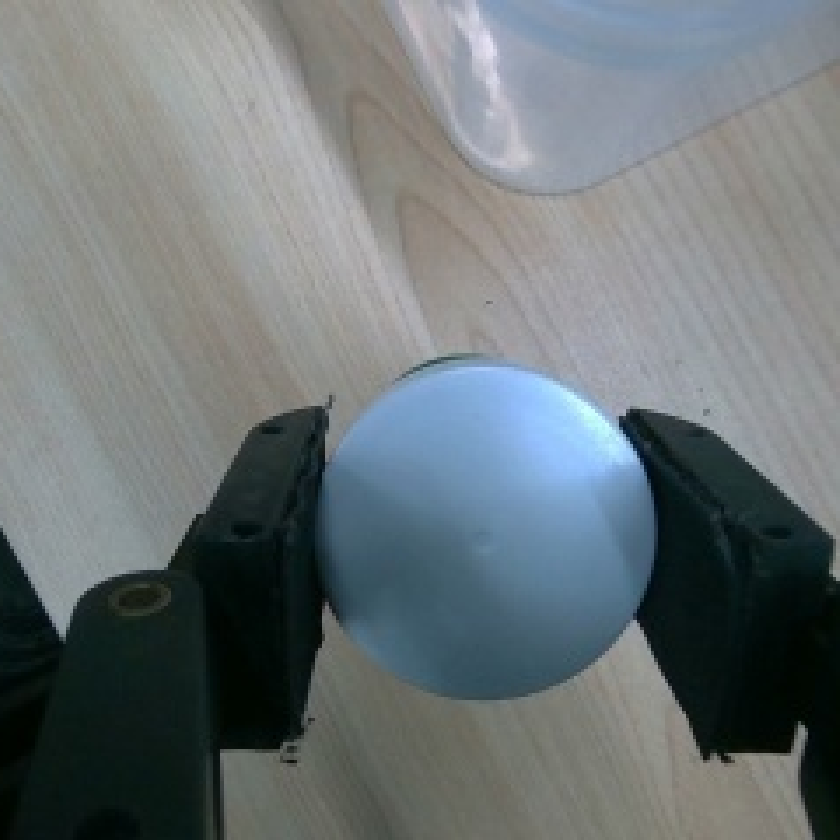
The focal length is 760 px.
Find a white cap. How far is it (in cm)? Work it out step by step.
Location: (488, 512)
Edge pixels: (366, 413), (601, 648)
Apparent size = sqrt((601 - 366)^2 + (648 - 413)^2) = 332 px
Physical size ≈ 3.6 cm
Depth = focal length * physical size / apparent size = 760 * 3.6 / 332 = 8.2 cm
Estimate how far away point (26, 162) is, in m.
0.194
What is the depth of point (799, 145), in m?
0.188
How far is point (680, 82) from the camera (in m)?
0.188
